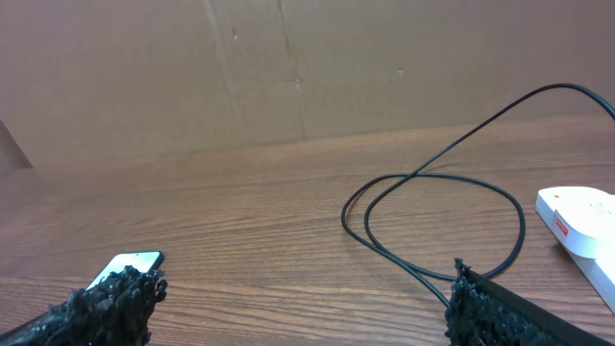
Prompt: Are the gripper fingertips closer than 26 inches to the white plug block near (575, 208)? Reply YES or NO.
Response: YES.

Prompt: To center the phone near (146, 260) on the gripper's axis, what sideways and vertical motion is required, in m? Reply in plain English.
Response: In gripper coordinates, pointing the fingers straight at the phone near (146, 260) calls for a shift of 0.201 metres to the left and 0.194 metres down.

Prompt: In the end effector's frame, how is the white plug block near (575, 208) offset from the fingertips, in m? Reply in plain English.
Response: In the end effector's own frame, reaching the white plug block near (575, 208) takes a move of 0.246 metres to the right, 0.076 metres down and 0.173 metres forward.

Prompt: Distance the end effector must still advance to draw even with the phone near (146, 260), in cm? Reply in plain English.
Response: The axial distance from the jaws to the phone near (146, 260) is 23.6 centimetres.

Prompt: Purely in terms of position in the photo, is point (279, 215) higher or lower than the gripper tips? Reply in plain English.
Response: In the photo, point (279, 215) appears higher than the gripper tips.

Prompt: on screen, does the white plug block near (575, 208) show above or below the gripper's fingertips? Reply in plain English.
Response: In the 2D image, the white plug block near (575, 208) is above the gripper's fingertips.

